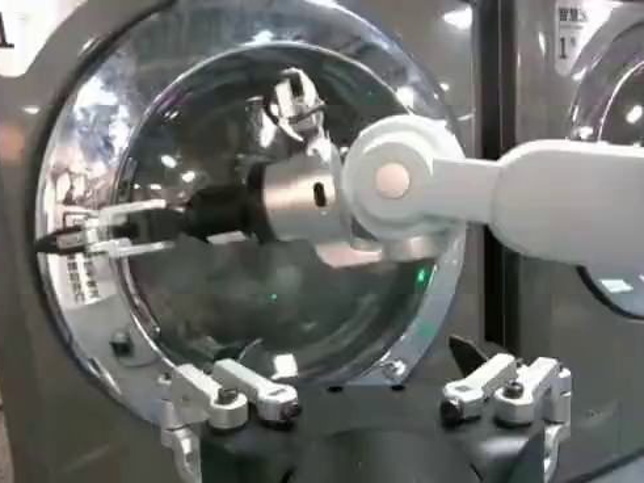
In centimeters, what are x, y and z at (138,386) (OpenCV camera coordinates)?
(-20.1, 15.9, 48.0)

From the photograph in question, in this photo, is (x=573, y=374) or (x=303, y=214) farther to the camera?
(x=573, y=374)

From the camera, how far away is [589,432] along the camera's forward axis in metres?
0.789

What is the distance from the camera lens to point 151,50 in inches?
17.80

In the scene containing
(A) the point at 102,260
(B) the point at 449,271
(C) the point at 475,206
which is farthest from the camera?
(B) the point at 449,271

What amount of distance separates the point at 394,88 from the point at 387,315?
31.6 cm

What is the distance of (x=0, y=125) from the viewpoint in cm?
45.4

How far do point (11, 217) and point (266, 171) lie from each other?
312 millimetres

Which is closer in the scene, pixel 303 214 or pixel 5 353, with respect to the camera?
pixel 303 214

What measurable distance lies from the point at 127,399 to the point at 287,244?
262 millimetres

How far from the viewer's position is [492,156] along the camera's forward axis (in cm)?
71.1

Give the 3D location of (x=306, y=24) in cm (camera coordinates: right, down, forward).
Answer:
(-1.8, -25.6, 51.4)

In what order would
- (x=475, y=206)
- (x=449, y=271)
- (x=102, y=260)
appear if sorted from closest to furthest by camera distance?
(x=475, y=206), (x=102, y=260), (x=449, y=271)

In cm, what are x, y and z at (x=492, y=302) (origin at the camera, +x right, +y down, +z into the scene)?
(30.2, 10.8, 75.2)

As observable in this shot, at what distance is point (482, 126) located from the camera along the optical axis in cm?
70.0

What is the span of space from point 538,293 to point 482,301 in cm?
10.0

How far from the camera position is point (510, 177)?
253mm

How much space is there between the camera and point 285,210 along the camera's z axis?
0.329 meters

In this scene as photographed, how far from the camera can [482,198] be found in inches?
10.56

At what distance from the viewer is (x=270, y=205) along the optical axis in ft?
1.089

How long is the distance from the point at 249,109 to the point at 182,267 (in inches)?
8.15

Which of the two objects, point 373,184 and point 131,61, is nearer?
point 373,184

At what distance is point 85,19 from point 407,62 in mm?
376
